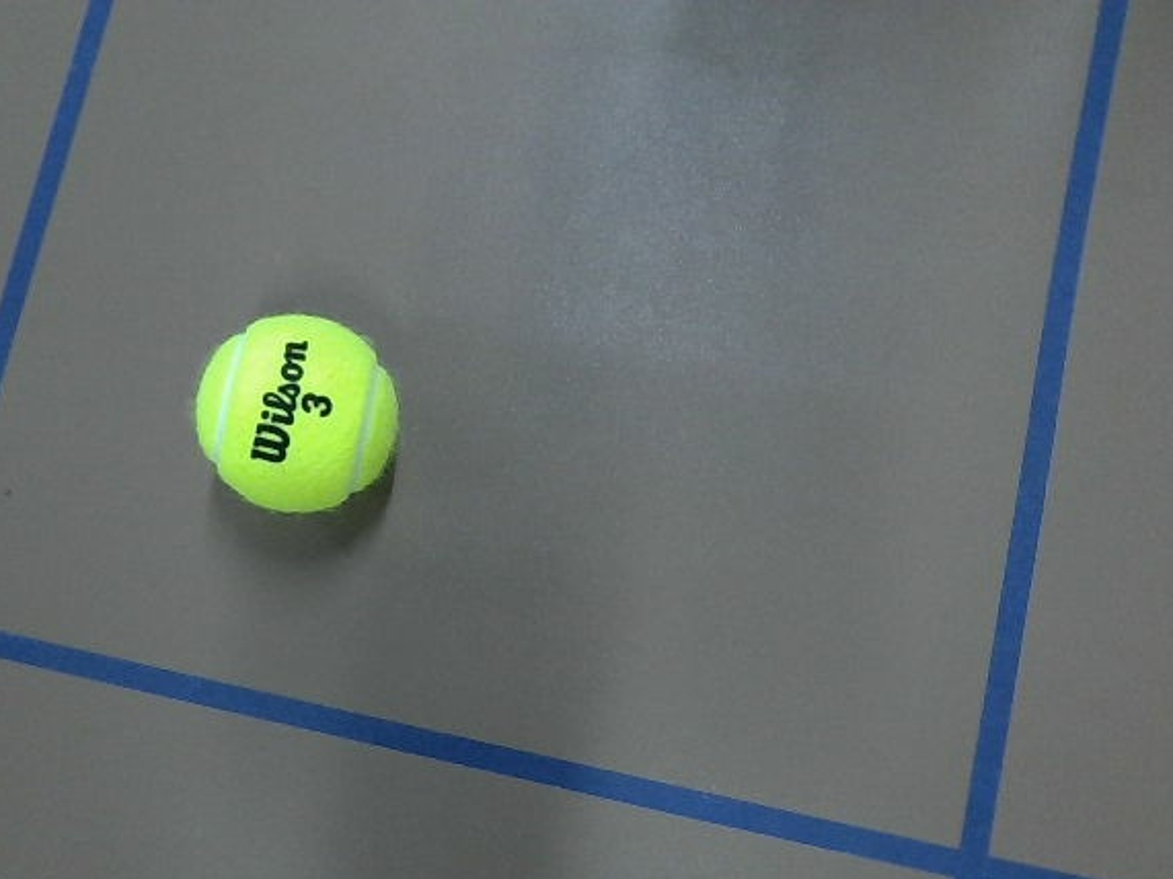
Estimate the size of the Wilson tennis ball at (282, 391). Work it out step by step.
Actual size ~ 6.4 cm
Edges: (245, 330), (346, 495)
Apparent size = sqrt((346 - 245)**2 + (495 - 330)**2) = 193 px
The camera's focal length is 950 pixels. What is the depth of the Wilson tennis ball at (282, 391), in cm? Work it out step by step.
Distance from the camera = focal length * actual size / apparent size = 950 * 6.4 / 193 = 31.5 cm
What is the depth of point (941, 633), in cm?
34.7
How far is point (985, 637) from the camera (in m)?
0.346
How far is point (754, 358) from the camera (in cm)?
36.3
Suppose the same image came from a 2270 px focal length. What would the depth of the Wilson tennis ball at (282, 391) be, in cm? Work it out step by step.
Distance from the camera = focal length * actual size / apparent size = 2270 * 6.4 / 193 = 75.3 cm
